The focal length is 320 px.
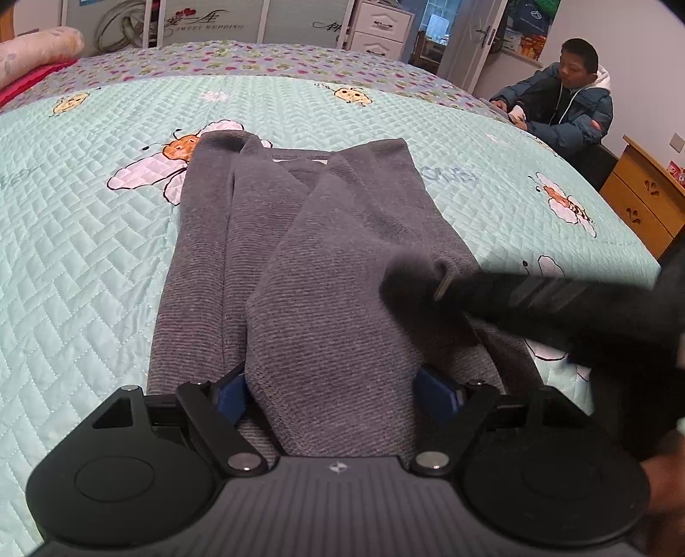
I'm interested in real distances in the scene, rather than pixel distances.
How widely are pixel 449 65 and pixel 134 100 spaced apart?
2.915 meters

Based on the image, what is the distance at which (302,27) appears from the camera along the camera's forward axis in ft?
5.102

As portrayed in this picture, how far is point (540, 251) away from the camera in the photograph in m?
0.290

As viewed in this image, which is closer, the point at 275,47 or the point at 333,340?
the point at 333,340

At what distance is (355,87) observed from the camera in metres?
0.573

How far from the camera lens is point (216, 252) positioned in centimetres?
17.8

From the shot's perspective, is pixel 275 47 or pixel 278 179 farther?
pixel 275 47

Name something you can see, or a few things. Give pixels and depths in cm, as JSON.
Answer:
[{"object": "quilt", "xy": [86, 256], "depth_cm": 17.3}, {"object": "grey sweater", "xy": [325, 266], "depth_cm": 15.3}]

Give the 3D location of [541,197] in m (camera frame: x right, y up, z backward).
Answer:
(0.315, 0.142, -0.406)

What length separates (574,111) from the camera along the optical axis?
33.11 inches

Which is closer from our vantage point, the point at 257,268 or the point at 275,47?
the point at 257,268

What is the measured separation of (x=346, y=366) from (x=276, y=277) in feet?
0.171

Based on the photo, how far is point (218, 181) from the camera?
0.231 metres

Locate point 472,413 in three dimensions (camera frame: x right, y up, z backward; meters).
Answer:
(0.036, -0.034, -0.076)

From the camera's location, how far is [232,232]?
0.183 metres

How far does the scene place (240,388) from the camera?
0.119 metres

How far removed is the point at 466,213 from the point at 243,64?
67.8 cm

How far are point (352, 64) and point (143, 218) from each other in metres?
0.895
